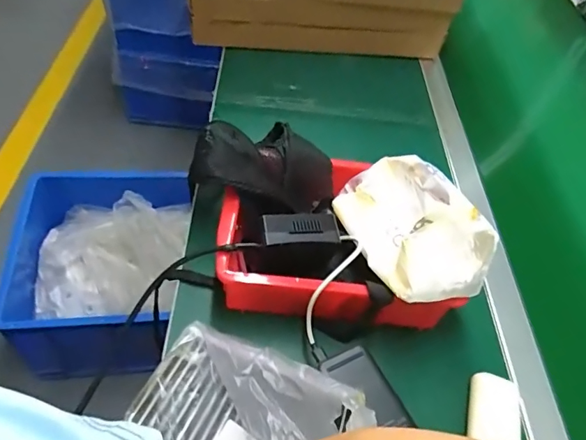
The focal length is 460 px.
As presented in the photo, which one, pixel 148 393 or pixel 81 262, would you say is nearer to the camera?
pixel 148 393

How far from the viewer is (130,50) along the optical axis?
1.463 m

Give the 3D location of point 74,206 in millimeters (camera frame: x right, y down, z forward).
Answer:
(-571, -36, 1201)

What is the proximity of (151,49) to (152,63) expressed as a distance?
56 mm

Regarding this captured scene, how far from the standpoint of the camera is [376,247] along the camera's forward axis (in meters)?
0.449

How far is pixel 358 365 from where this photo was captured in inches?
15.94

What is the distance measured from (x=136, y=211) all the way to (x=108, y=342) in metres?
0.302

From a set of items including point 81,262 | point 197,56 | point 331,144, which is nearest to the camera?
point 331,144

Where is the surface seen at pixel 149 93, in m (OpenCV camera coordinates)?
(-0.484, -0.425, 1.552)

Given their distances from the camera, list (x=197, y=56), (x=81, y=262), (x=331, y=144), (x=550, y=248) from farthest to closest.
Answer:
(x=197, y=56), (x=81, y=262), (x=550, y=248), (x=331, y=144)

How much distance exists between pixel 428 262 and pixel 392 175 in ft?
0.420

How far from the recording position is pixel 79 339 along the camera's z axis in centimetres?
92.9

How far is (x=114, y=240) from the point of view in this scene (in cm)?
108.0

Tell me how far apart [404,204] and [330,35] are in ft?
1.479

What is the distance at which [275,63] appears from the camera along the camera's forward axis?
0.808 meters

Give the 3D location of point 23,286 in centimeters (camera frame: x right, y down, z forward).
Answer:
(-63.1, 15.6, 107.6)

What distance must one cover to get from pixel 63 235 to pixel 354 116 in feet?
2.625

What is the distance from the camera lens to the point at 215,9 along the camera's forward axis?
71.3cm

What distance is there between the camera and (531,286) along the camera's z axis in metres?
0.885

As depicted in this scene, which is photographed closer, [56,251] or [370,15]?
[370,15]

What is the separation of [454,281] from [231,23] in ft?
1.808

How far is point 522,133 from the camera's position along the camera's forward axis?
133.5 centimetres
